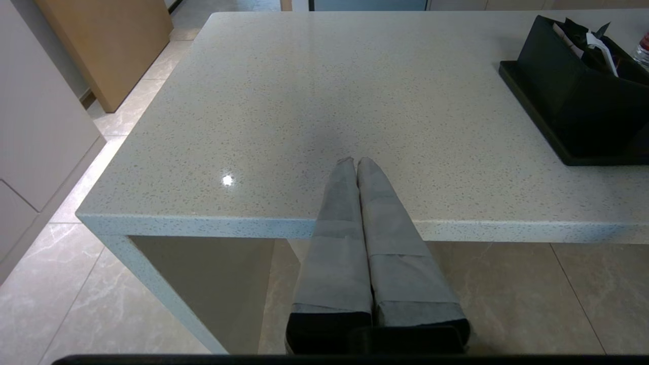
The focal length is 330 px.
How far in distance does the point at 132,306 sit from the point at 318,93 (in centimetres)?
118.1

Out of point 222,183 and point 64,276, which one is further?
point 64,276

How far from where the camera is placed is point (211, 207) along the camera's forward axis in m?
0.374

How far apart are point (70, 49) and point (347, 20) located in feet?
6.071

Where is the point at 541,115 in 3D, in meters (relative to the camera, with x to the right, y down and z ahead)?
(0.300, -0.099, 0.451)

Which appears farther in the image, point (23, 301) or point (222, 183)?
point (23, 301)

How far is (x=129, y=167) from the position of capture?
16.61 inches

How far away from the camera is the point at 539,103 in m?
0.470

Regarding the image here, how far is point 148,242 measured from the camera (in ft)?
1.496

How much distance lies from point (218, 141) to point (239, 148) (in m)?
0.037

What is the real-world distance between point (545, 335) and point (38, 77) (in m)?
2.305

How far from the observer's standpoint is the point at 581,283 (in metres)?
1.212

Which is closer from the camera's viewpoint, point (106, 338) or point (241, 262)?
point (241, 262)

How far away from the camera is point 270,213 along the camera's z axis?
1.200ft

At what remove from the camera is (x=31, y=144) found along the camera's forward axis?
1.461m

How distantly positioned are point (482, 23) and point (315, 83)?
43.0 centimetres

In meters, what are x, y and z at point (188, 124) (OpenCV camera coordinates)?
(-0.198, -0.091, 0.477)

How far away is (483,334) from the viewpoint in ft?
3.644

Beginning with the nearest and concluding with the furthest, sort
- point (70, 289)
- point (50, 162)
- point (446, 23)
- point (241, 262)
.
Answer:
point (446, 23) < point (241, 262) < point (70, 289) < point (50, 162)

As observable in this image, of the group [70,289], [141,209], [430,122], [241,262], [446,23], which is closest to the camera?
[141,209]

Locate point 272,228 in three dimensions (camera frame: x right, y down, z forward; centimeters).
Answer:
(-5.9, 4.6, 37.1)

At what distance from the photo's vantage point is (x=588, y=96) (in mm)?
406

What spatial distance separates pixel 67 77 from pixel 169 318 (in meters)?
1.624
